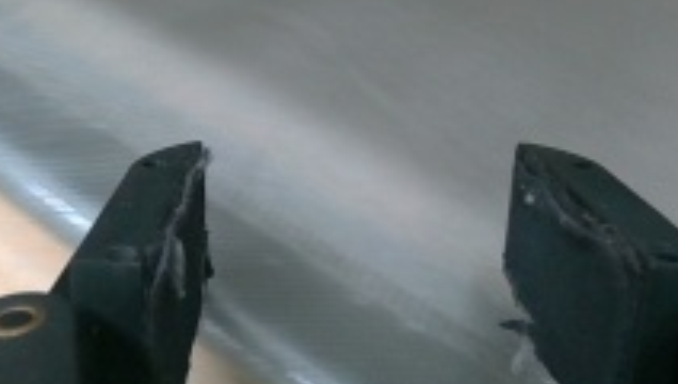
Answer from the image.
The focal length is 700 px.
How far off is point (407, 94) from whoever took this picture in centimeters? -> 13.9 cm.
Please identify which of point (107, 356) and point (519, 59) is nearest the camera. -> Point (107, 356).
How far is point (650, 107) from me, looking through this camera in centimeters? -> 13.4 cm.
Give me the range from the camera to point (23, 324). (in centimeters) -> 6.4 cm.
how far apart point (171, 155) and point (650, 107)
(in centimeters) -> 9.1 cm.
